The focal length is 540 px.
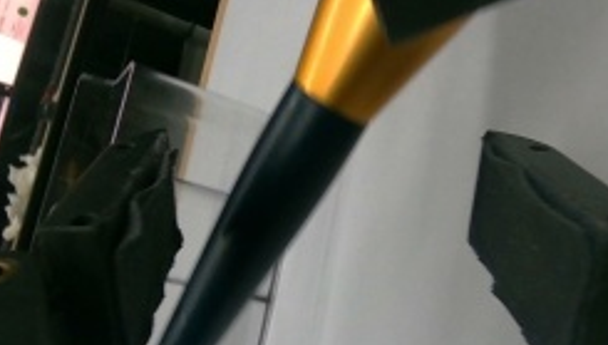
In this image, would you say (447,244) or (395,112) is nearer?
(447,244)

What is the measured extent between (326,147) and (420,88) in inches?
4.19

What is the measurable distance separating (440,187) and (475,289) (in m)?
0.037

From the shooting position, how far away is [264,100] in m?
0.322

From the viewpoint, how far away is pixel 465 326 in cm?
14.6

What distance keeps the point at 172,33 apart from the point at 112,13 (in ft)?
0.653

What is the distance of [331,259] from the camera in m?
0.214

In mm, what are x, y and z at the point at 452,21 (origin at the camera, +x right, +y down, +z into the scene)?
(22, -23, 82)

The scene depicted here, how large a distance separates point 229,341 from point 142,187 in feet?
0.517

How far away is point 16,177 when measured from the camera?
1258 mm

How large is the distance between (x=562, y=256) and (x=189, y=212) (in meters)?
0.172

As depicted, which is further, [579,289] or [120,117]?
[120,117]

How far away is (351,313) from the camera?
0.630 ft

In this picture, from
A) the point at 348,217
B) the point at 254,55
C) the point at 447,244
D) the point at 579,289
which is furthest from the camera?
the point at 254,55

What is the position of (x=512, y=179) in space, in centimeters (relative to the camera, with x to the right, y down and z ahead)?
(3.5, 0.1, 9.1)

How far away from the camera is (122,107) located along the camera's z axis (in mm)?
216

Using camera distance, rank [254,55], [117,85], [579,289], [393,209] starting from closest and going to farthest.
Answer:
[579,289], [393,209], [117,85], [254,55]

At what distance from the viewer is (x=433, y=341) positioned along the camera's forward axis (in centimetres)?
15.5

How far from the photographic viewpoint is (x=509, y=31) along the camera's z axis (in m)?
0.165

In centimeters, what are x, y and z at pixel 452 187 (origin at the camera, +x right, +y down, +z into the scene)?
(4.6, 0.5, 16.7)

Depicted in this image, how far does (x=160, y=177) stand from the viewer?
100 millimetres

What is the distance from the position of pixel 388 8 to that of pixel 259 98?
0.255 meters

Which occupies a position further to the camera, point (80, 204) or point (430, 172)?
point (430, 172)
